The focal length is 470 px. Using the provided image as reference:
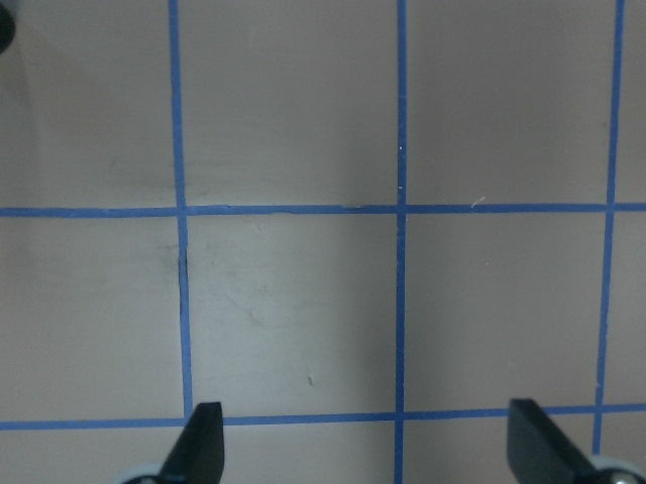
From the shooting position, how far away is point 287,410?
0.534m

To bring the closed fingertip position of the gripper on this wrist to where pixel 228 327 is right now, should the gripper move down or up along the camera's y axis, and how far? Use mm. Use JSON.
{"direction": "down", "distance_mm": 38}

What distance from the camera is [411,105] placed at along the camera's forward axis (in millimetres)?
509

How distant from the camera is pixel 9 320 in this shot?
1.661 feet

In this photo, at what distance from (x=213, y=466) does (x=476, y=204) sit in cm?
45.0

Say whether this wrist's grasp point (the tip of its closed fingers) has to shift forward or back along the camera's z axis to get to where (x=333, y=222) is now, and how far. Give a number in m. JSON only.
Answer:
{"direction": "forward", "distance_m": 0.356}

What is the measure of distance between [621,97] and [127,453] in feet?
2.251

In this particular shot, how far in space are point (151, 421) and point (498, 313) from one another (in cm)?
41.3

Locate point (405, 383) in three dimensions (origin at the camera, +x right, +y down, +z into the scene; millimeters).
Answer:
(90, 165, 539)

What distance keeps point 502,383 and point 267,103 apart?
41.6cm

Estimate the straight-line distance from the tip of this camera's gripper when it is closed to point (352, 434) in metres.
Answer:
0.415

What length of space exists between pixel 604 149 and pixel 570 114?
0.185 ft

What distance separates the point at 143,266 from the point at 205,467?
420 millimetres

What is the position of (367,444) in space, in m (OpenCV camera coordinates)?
(0.047, 0.237, 0.543)

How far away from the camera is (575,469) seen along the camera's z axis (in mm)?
110

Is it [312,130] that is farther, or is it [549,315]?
[549,315]

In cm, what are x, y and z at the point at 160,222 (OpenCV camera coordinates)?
(-18.0, -2.0, 50.5)

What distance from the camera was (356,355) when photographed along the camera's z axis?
0.532 m

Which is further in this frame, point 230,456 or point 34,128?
point 230,456

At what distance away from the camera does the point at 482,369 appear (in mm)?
542

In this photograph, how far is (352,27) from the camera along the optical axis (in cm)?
49.7

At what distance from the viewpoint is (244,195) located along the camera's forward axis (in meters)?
0.508

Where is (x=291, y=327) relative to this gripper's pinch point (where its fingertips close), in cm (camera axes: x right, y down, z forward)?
(-5.3, 3.8, 36.4)

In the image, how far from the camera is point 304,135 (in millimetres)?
505

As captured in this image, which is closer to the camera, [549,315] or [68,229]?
[68,229]
